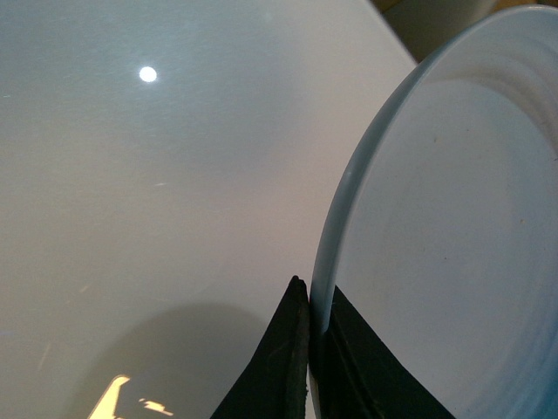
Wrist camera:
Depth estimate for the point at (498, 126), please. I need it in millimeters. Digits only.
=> 149
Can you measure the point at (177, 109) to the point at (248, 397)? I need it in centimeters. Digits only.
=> 33.3
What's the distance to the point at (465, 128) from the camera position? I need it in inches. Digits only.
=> 5.4
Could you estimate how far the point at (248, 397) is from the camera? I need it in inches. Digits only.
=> 2.4
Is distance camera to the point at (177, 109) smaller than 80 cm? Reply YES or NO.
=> YES
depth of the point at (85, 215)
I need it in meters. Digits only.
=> 0.294
